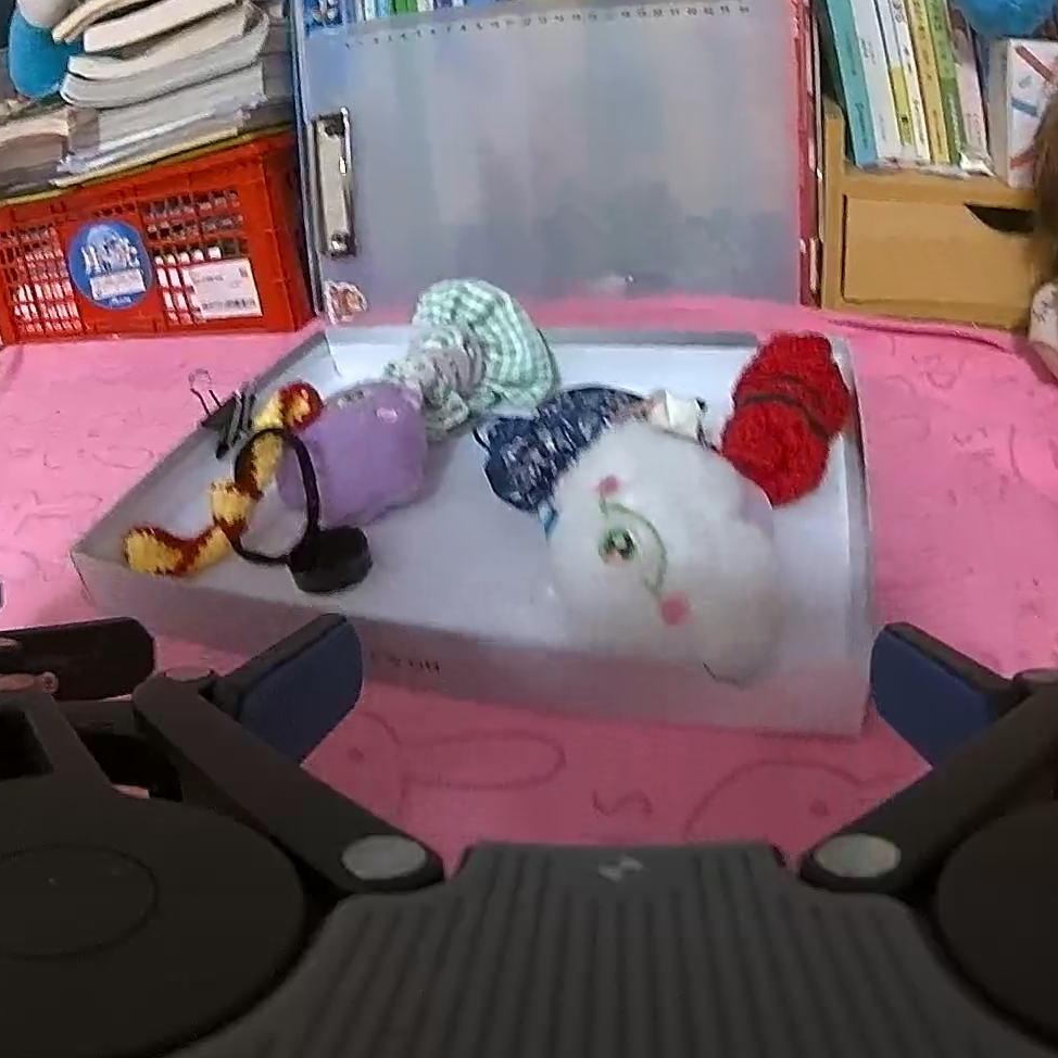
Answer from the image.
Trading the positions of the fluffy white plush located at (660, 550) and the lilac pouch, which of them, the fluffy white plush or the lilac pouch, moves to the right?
the lilac pouch

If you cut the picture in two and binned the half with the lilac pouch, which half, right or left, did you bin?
left

